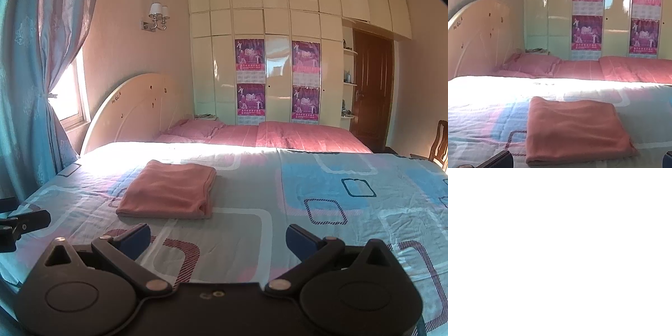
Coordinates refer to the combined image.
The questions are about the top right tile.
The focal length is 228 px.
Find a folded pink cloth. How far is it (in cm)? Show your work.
Position in the image: (575, 131)
Opposite edges: (527, 130), (624, 128)
Apparent size = sqrt((624 - 527)^2 + (130 - 128)^2) = 97 px
Physical size: about 23.8 cm
Depth = focal length * physical size / apparent size = 228 * 23.8 / 97 = 55.9 cm
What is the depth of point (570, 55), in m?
2.920
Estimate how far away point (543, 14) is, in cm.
270.8
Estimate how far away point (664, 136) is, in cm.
57.8
